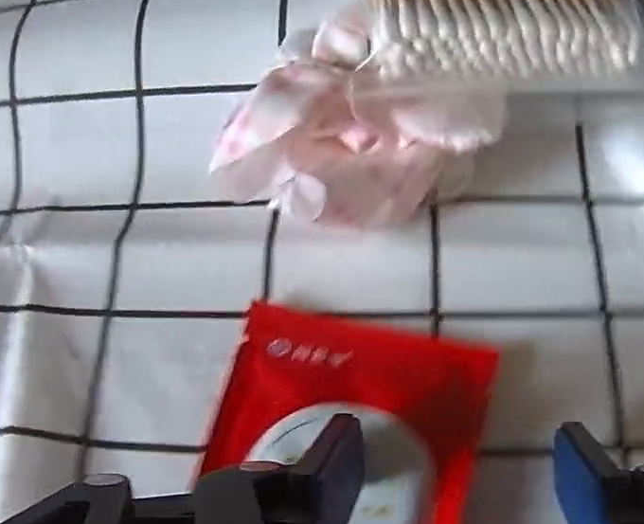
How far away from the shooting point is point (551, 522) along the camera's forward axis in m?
0.15

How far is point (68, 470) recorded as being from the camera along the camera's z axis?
17.6cm

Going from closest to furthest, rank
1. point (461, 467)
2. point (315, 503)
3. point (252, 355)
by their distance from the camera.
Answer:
point (315, 503) → point (461, 467) → point (252, 355)

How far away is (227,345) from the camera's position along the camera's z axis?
0.619 ft

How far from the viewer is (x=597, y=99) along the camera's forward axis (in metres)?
0.19

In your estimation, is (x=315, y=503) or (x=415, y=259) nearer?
(x=315, y=503)

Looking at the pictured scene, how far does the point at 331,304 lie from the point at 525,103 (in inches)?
3.01

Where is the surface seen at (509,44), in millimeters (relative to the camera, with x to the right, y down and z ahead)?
(49, -59, 179)

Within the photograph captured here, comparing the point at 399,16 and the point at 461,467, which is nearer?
the point at 461,467

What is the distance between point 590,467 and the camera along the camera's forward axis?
0.10 meters

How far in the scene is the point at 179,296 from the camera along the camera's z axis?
198 mm

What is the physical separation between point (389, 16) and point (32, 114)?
0.12 meters

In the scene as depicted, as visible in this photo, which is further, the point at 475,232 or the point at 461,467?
the point at 475,232

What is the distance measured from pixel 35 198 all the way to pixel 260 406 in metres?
0.11

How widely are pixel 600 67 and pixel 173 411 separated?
5.85 inches

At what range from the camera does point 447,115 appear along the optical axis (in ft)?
0.59

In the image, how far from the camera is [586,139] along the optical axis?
8.21 inches

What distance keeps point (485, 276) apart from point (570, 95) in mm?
56

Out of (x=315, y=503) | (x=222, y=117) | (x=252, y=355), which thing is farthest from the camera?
(x=222, y=117)

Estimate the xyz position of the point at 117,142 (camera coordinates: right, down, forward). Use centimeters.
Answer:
(-6.7, -3.8, 22.1)

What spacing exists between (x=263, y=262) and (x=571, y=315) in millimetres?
86

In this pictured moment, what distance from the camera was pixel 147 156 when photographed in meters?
0.22

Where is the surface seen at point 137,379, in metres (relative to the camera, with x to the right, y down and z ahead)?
(-0.051, 0.031, 0.188)
